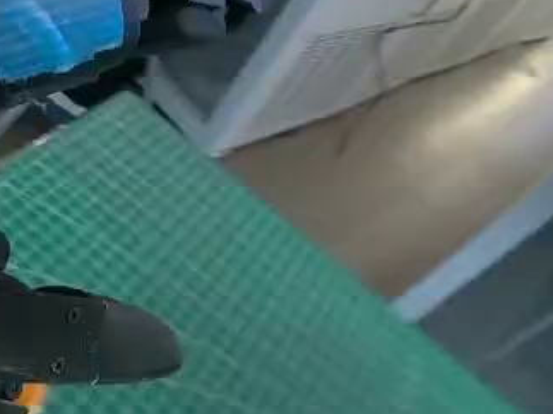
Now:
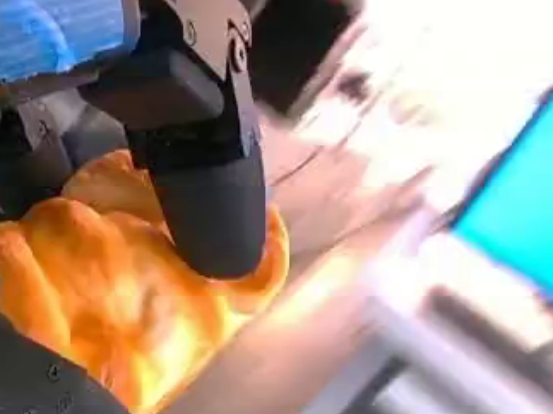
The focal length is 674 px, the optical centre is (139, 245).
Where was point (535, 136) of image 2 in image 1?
out of view
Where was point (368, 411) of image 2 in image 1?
out of view
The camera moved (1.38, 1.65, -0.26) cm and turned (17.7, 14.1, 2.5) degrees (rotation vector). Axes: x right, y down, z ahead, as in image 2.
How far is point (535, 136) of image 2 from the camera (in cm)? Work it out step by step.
In image 1: out of view, so can't triangulate
Depth: about 110.7 cm
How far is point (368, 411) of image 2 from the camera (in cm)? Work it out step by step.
In image 1: out of view, so can't triangulate
Depth: about 129.3 cm
